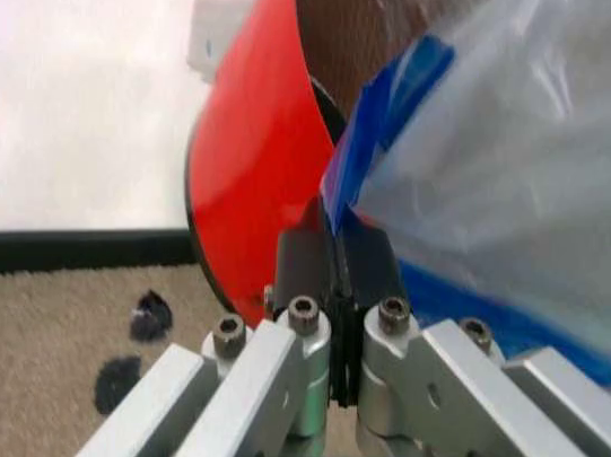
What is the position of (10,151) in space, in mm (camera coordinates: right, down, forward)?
(-299, -58, 358)

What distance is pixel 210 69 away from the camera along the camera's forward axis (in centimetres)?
38.6

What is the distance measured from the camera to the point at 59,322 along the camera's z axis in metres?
0.414

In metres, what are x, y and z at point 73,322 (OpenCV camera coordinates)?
(-0.271, 0.082, 0.420)

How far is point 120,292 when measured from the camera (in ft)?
1.507

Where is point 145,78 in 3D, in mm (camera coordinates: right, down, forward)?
(-165, -115, 367)

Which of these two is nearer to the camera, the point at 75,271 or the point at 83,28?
the point at 83,28

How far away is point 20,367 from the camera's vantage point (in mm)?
377

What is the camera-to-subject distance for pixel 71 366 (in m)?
0.395

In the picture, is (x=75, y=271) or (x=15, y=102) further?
(x=75, y=271)

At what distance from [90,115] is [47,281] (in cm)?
17.5

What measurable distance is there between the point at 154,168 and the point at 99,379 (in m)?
0.187

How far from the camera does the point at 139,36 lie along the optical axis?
0.344 meters

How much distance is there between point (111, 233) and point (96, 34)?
191 mm

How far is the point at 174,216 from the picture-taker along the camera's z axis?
0.476m

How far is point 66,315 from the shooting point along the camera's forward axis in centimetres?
42.1

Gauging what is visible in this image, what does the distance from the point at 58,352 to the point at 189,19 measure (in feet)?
1.004

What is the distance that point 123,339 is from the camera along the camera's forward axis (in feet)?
1.415

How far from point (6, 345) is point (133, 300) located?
13.2 cm

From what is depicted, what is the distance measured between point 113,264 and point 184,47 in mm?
238

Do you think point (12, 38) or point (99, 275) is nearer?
point (12, 38)
